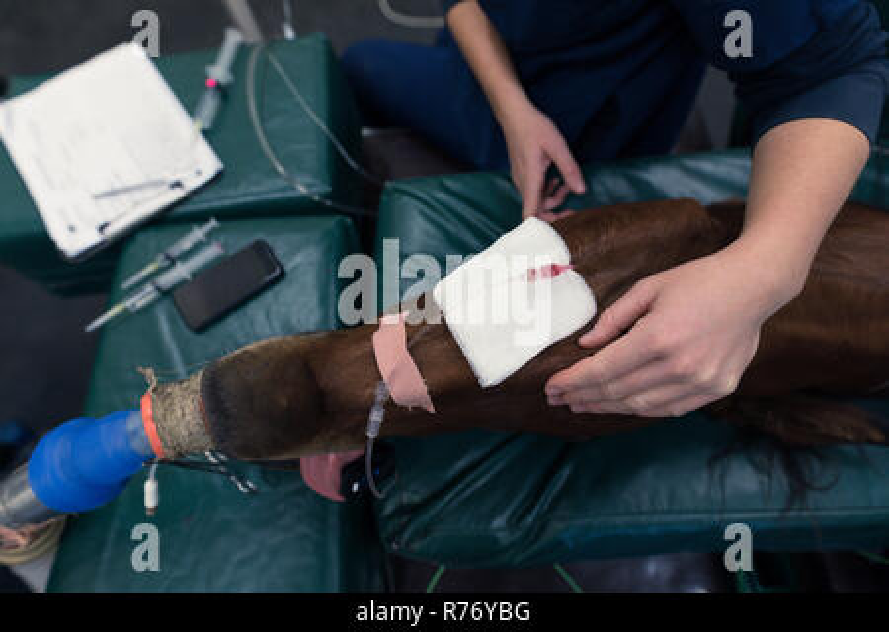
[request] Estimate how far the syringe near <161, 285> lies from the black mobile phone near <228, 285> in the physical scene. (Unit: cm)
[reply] It comes to 8.9 centimetres.
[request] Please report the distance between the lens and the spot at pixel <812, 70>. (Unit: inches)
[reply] Somewhere near 26.4 inches.
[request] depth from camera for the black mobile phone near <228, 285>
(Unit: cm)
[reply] Maybe 87.8 centimetres.
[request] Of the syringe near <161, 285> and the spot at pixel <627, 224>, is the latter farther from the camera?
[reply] No
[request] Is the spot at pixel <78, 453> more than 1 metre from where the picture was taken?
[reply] No
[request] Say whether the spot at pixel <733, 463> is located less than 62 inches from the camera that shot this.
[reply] Yes
